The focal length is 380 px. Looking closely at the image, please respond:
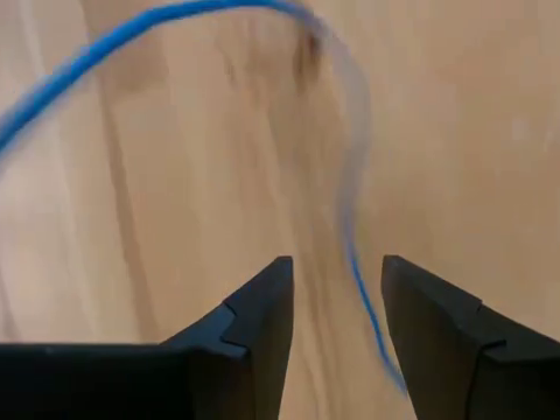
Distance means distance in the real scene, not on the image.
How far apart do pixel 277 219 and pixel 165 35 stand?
12.2 centimetres

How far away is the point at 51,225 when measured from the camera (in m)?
0.244

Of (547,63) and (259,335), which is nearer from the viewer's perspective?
(259,335)

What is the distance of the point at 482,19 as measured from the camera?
0.159 meters

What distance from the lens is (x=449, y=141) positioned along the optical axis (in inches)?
6.47

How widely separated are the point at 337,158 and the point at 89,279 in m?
0.168

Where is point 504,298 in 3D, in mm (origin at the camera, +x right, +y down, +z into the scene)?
(97, 38, 158)

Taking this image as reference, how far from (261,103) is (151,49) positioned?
76 millimetres

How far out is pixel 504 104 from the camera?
15.6cm

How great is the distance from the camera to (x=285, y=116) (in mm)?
190

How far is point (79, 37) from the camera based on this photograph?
0.234 meters

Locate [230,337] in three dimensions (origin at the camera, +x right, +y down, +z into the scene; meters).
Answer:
(-0.008, 0.021, 0.062)

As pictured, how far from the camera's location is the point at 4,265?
0.258m

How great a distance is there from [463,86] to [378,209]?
66 millimetres

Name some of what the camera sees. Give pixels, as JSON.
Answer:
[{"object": "thin blue cord", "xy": [347, 208]}]

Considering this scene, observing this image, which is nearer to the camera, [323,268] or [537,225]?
[537,225]

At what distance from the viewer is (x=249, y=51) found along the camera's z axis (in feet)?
0.646
